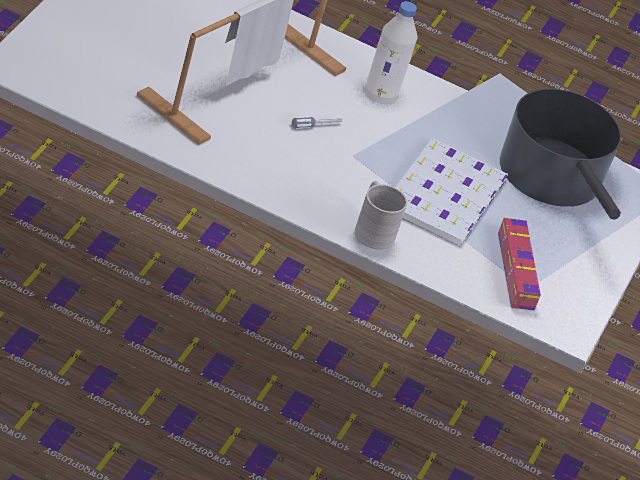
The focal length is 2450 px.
Which is nearer to us in this shot, the spot at pixel (394, 303) or the screwdriver at pixel (310, 122)? Reply in plain English.
Closer: the screwdriver at pixel (310, 122)
Need the farther of the box at pixel (519, 264) and the spot at pixel (448, 449) from the camera. Reply in plain English.
The spot at pixel (448, 449), by depth.
How far is the book at pixel (448, 191) from me, looking through this camera? Reply in plain English.
The book at pixel (448, 191) sits about 14.4ft away.
What distance separates the bottle at pixel (392, 56) from the camera? Reply in plain English.
14.7ft, roughly.
Between the spot at pixel (128, 51) and the spot at pixel (631, 161), which is at greater depth? Reply in plain English.
My answer is the spot at pixel (631, 161).
Depth of the spot at pixel (523, 159) from the viewer? Reply in plain English.
I'd say 14.5ft.
Where along the depth axis is the spot at pixel (154, 106), counting from the camera? Reply in plain English.
Somewhere near 14.4ft.
